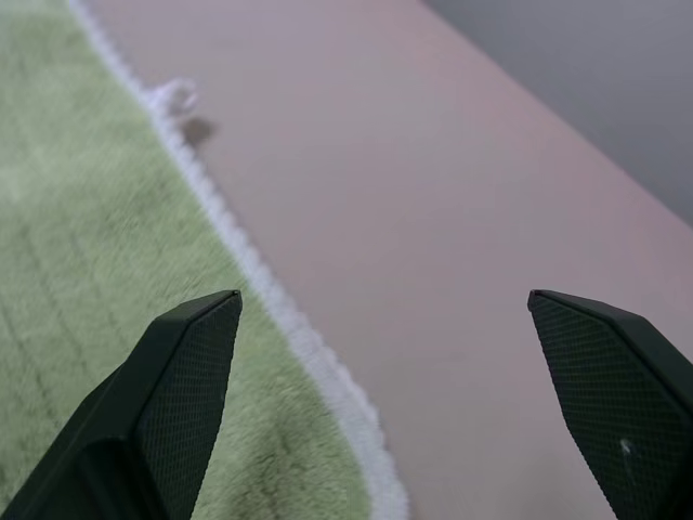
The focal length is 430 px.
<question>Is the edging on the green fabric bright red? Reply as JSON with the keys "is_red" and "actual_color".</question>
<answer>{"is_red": false, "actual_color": "white"}</answer>
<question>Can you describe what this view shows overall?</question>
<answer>A green cloth with a pale stitched border lies on a plain pinkish-beige surface, with a small loop sticking out from its edge. Two dark, textured gripper fingers reach in from the lower left and lower right. A plain grey area fills the upper right corner.</answer>
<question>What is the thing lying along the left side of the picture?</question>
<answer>A green cloth, likely a towel.</answer>
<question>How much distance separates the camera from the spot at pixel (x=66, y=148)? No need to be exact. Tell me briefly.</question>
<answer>176 millimeters from the camera.</answer>
